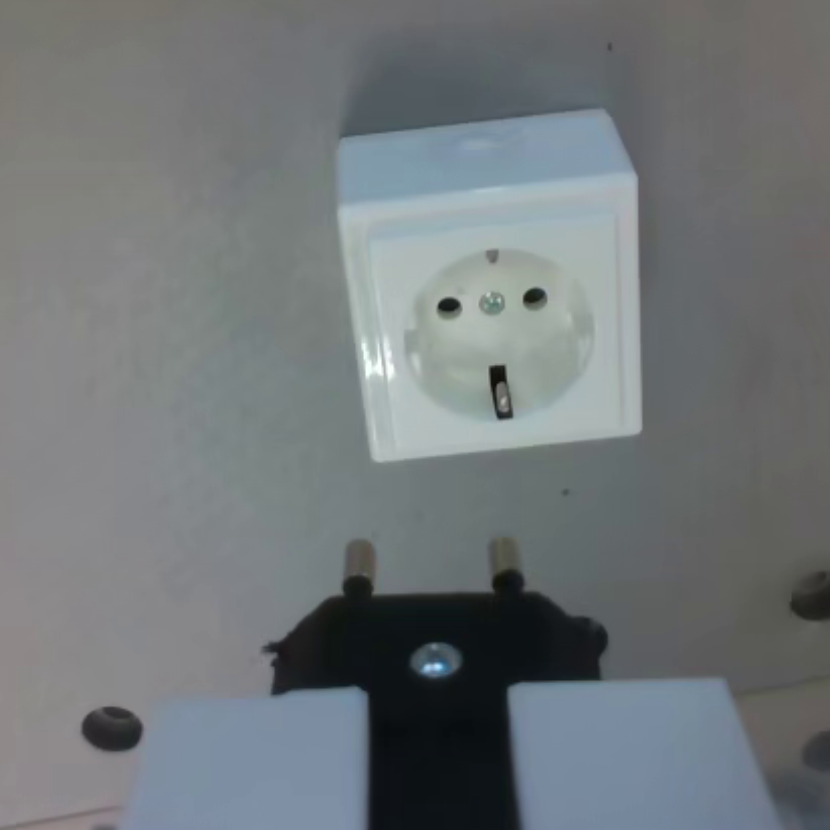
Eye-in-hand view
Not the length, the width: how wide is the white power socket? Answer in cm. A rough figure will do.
Maybe 6 centimeters.
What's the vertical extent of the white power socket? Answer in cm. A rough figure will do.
It stands 5 centimeters high.
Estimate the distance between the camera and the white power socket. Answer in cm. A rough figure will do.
It's about 27 centimeters away.
